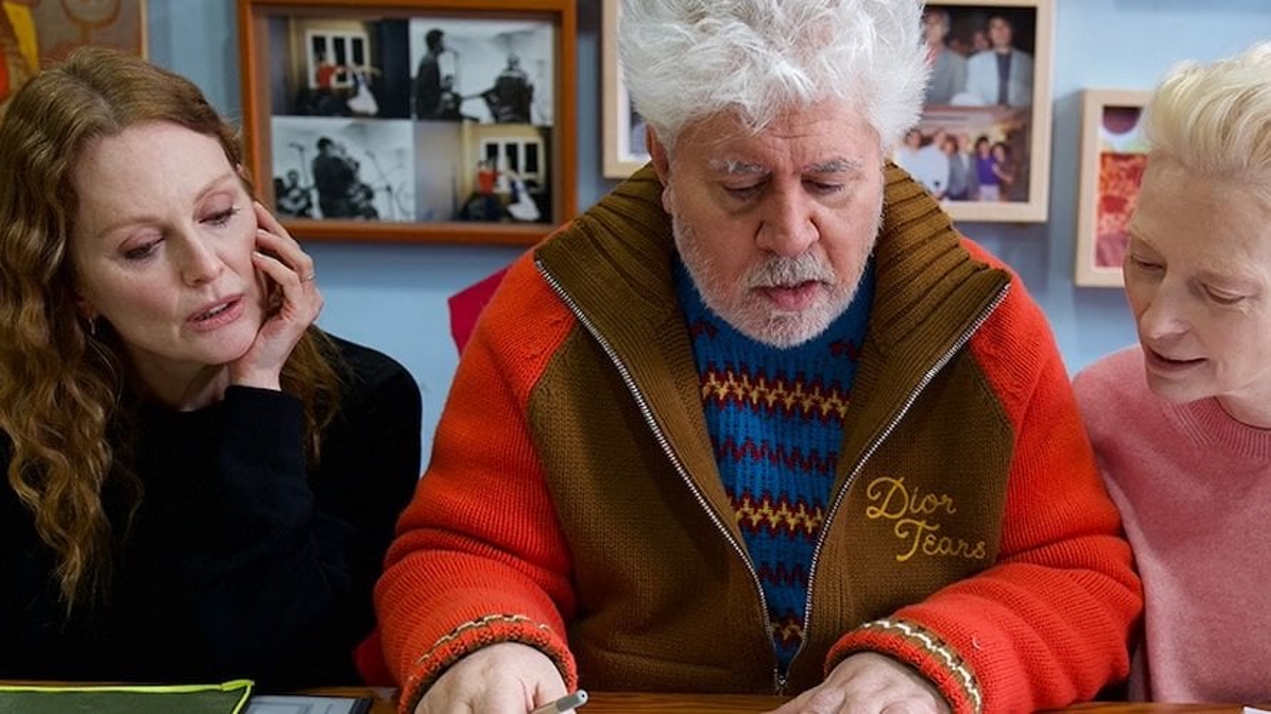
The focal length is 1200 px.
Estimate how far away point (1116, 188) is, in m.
1.883
